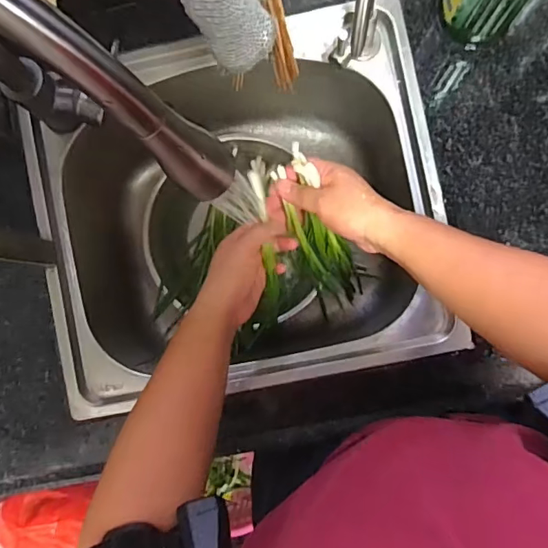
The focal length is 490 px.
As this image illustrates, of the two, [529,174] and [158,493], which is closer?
[158,493]

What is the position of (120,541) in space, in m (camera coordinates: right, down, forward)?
(-0.106, 0.183, 0.330)

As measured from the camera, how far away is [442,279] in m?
0.394

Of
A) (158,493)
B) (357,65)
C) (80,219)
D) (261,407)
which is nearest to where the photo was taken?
(158,493)

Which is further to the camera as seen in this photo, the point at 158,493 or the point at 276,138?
the point at 276,138

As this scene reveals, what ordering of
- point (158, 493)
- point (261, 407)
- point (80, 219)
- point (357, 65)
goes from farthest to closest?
1. point (80, 219)
2. point (357, 65)
3. point (261, 407)
4. point (158, 493)

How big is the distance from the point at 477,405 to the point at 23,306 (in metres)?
0.522

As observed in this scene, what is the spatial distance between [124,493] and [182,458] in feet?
0.159

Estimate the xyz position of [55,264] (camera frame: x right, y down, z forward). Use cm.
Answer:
(-25.5, -1.1, 56.8)

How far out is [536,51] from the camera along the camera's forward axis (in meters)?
0.553

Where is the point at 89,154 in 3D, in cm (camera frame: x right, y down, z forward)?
(-25.8, -16.6, 68.2)

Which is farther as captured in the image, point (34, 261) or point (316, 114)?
point (316, 114)

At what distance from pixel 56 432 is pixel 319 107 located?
0.544 m

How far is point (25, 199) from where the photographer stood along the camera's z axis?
57.1cm

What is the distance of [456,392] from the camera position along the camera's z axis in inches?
21.07

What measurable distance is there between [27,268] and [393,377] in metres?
0.436

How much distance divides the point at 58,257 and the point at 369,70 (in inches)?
16.83

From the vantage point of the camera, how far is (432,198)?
55.1 centimetres

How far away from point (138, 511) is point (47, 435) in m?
0.264

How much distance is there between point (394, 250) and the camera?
424 mm

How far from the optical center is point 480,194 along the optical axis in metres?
0.545

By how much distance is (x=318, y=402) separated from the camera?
0.545m

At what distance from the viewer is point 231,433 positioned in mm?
532
